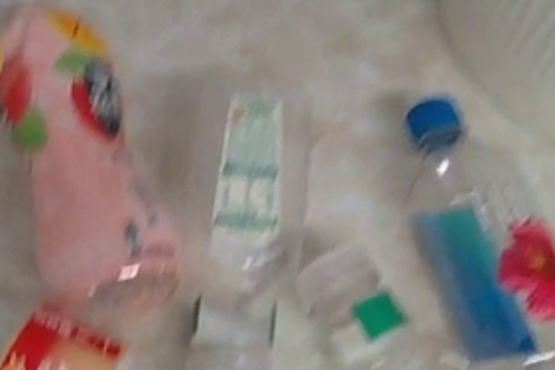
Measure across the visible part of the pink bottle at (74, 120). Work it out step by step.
Real size ≈ 17.5 cm
Endpoints: (46, 7), (126, 329)
Apparent size = sqrt((126 - 46)^2 + (329 - 7)^2) = 332 px
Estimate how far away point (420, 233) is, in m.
0.430
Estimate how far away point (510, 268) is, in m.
0.371
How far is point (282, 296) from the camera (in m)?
0.412
